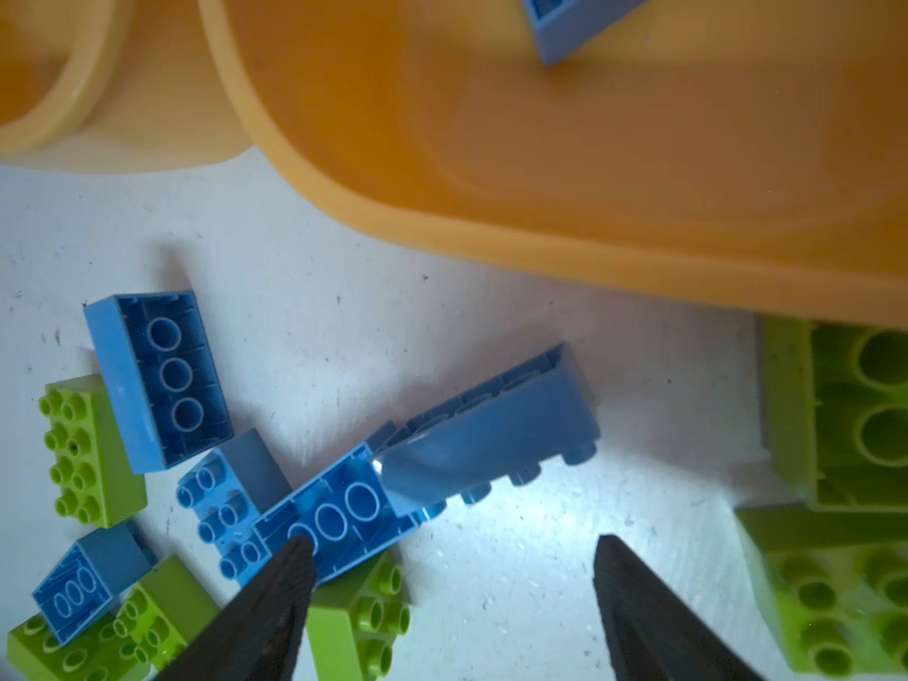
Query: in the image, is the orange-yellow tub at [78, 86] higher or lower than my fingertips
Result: higher
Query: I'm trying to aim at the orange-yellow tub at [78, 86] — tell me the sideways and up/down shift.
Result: left by 7.7 cm, up by 9.6 cm
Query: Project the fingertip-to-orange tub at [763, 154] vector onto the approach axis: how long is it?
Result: approximately 4.3 cm
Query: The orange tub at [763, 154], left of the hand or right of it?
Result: right
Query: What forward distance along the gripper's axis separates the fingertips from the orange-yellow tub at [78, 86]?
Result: approximately 3.4 cm
